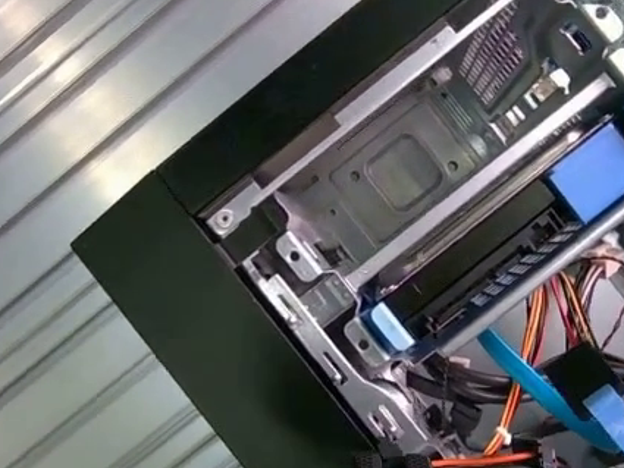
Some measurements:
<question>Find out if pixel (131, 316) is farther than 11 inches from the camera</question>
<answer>No.</answer>
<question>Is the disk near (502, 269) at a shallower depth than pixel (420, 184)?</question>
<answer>Yes.</answer>
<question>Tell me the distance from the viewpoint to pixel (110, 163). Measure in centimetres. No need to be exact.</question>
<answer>Approx. 37 centimetres.</answer>
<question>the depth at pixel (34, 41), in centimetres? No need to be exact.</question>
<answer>Approx. 37 centimetres.</answer>
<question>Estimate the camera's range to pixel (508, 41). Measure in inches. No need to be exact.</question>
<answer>Approx. 9 inches.</answer>
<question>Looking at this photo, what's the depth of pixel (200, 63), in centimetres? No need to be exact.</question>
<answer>Approx. 36 centimetres.</answer>
